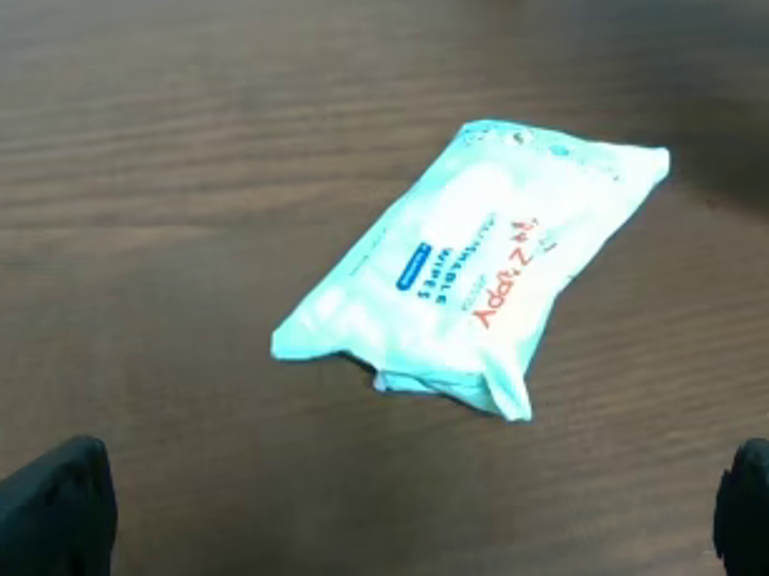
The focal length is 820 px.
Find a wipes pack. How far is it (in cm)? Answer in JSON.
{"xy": [432, 304], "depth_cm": 24.5}
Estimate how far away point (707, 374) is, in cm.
25.5
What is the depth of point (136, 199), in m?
0.310
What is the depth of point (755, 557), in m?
0.086
